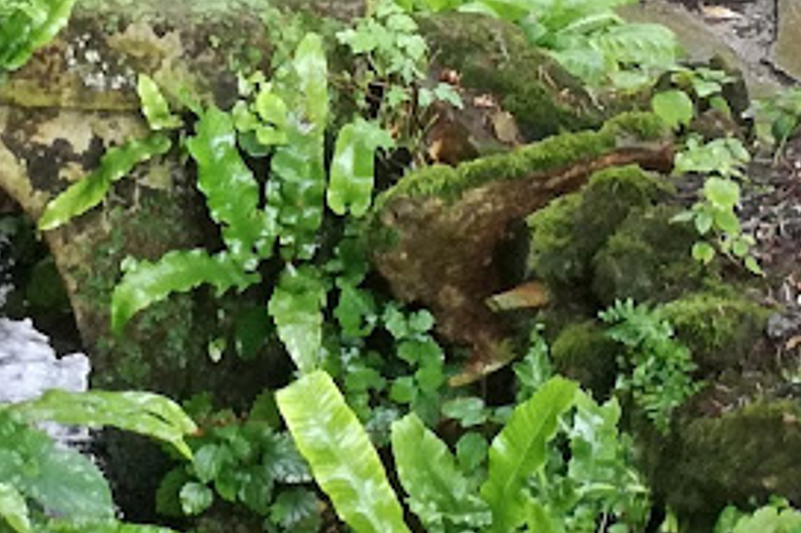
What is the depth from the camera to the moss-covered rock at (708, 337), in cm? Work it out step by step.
Opposite edges: (661, 314), (770, 314)
Real size across the view ~ 22.7 cm
Apparent size = 770 - 661 = 109 px
Focal length ~ 1850 px
Distance from the camera = focal length * real size / apparent size = 1850 * 22.7 / 109 = 385.3 cm
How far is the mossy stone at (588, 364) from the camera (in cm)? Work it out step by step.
Opposite edges: (595, 319), (595, 397)
Real size across the view ~ 17.1 cm
Apparent size = 397 - 319 = 78 px
Distance from the camera = focal length * real size / apparent size = 1850 * 17.1 / 78 = 405.6 cm
